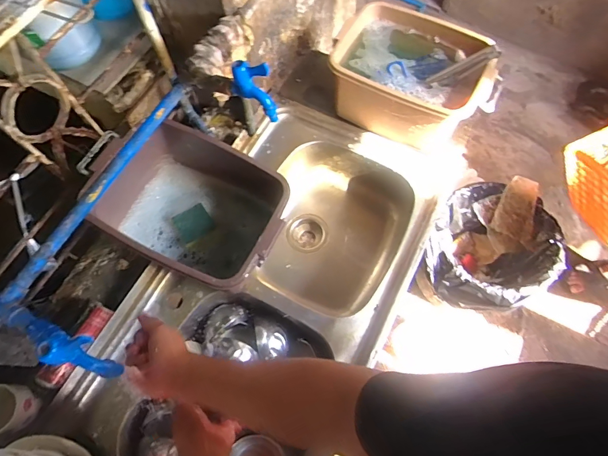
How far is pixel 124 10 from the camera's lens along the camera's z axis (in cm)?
82.4

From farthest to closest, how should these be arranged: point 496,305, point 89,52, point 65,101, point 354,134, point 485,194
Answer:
point 485,194 > point 496,305 > point 354,134 > point 89,52 > point 65,101

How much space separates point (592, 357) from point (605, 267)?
1.332ft

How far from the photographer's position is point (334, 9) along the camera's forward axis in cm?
109.7

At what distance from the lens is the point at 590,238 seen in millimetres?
1475

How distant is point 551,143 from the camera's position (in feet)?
5.447

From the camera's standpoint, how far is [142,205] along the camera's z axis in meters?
0.801

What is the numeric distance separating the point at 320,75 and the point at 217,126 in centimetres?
31.5

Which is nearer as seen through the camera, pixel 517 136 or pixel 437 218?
pixel 437 218

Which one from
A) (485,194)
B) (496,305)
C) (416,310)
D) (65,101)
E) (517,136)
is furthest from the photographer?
(517,136)

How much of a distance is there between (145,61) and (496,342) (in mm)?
1422

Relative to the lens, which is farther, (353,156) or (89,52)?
(353,156)

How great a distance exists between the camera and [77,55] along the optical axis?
2.572ft

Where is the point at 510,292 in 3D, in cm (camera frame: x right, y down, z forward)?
(58.1, 18.1, 107.8)

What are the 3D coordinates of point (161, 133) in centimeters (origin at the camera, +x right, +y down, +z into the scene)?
(-28.3, -18.7, 76.1)

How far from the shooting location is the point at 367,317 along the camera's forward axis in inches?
31.51

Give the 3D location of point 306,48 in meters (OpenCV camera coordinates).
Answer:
(0.005, -0.490, 1.047)

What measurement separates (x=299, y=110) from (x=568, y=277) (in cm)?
122.2

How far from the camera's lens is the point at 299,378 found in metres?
0.505

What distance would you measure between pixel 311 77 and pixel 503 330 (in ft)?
3.582

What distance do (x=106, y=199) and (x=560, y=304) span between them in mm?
1625

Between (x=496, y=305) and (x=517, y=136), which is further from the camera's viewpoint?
(x=517, y=136)

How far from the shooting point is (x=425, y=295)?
1441mm
